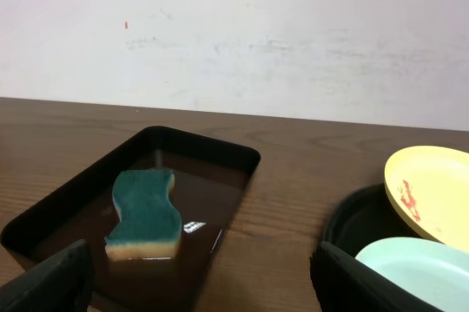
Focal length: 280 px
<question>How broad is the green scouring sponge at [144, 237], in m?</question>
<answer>0.063 m.</answer>
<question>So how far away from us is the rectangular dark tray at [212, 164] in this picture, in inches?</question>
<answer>17.1 in.</answer>
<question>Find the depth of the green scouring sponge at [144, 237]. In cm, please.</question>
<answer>27.2 cm.</answer>
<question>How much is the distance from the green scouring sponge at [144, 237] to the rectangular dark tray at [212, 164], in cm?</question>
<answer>18.8 cm.</answer>
